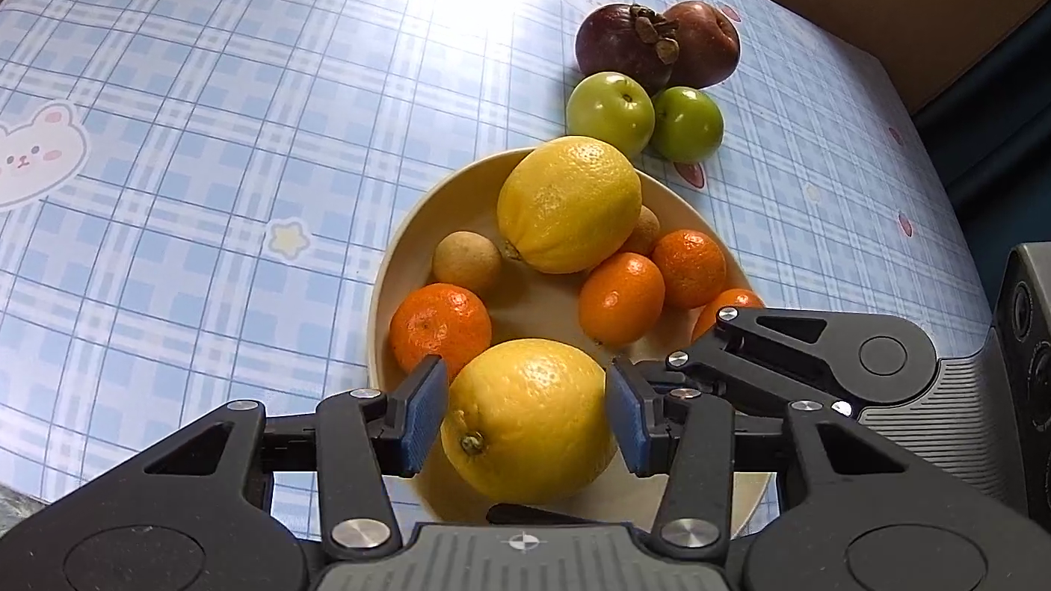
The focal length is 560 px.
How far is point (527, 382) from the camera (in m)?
0.148
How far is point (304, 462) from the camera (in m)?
0.089
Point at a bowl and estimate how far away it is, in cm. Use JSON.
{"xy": [526, 302], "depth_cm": 23.9}
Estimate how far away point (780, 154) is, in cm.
39.9
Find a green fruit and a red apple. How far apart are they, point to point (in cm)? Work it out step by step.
Green fruit: pixel (688, 129), depth ≈ 30.1 cm
Red apple: pixel (709, 42), depth ≈ 33.1 cm
Offset across the image ≈ 7.0 cm
Depth offset = 33.1 - 30.1 = 3.0 cm
Straight-line distance = sqrt(offset across the image^2 + depth offset^2) = sqrt(7.0^2 + 3.0^2) = 7.6 cm
